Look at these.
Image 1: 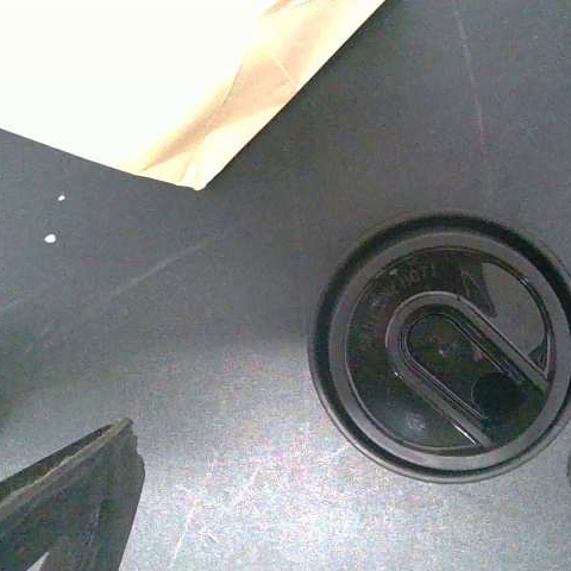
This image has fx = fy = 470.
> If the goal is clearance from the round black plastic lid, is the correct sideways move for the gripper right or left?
left
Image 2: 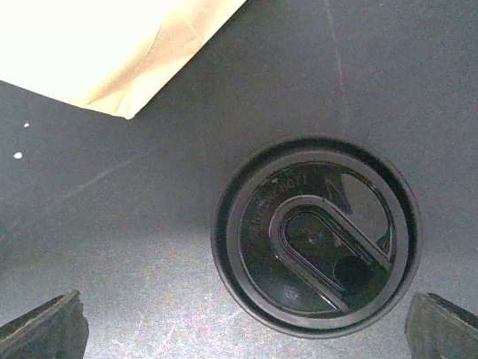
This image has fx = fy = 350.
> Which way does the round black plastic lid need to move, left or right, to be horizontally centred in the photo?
left
